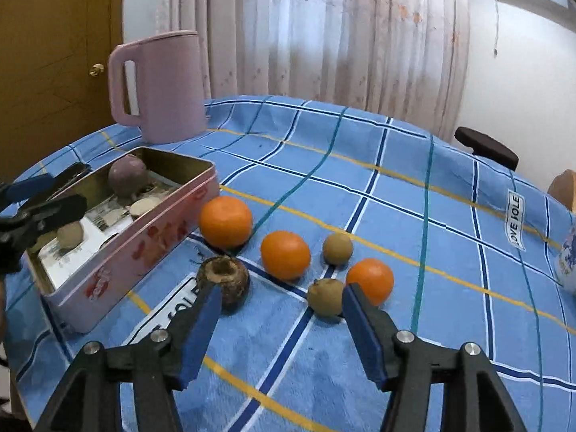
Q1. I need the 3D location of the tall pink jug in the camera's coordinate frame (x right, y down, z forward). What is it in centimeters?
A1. (-19.7, -24.5, 35.5)

